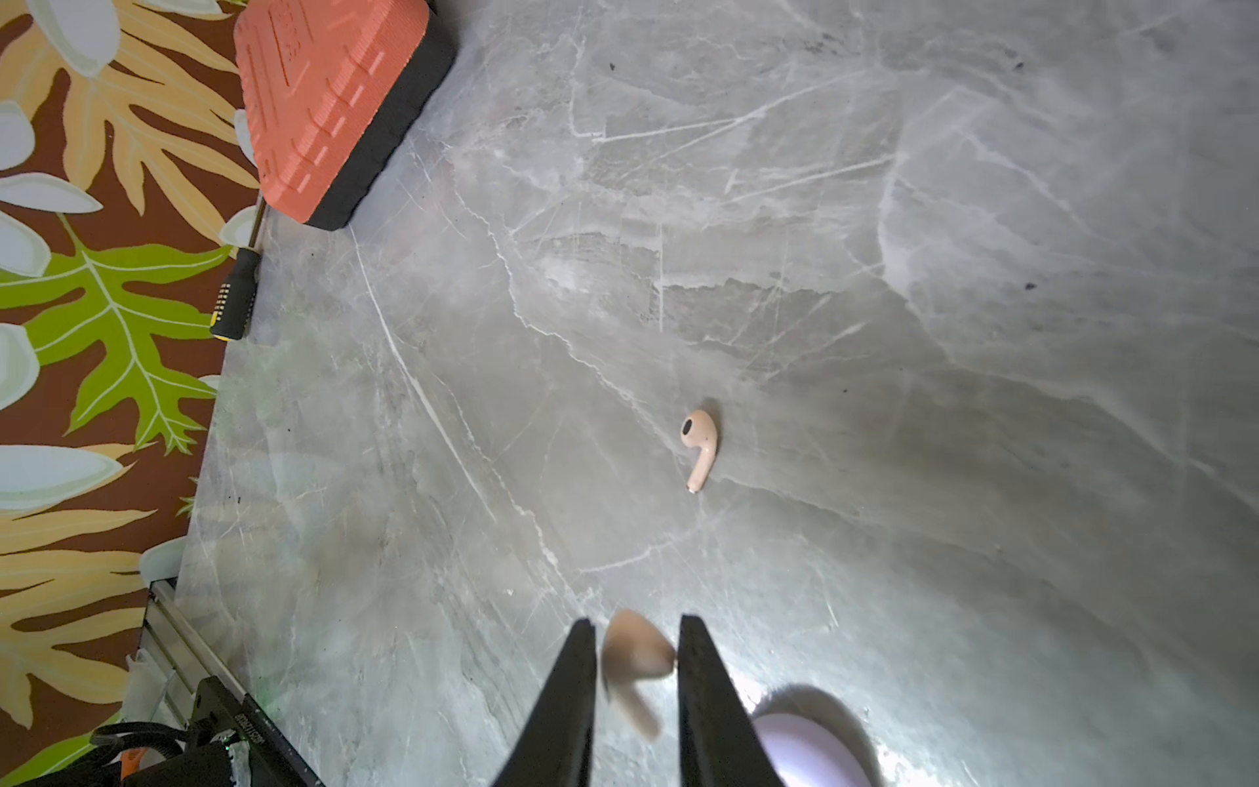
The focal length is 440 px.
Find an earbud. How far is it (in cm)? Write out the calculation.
Pixel: (697, 430)
Endpoints: (696, 411), (704, 480)
Span in the image = √((704 - 696)² + (480 - 411)²) = 69 px
True span ≈ 2.9 cm
Depth = focal length × true span / span in the image = 440 × 2.9 / 69 = 18.5 cm
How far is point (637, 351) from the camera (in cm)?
21.9
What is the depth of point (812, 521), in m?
0.168
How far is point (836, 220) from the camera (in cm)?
17.8
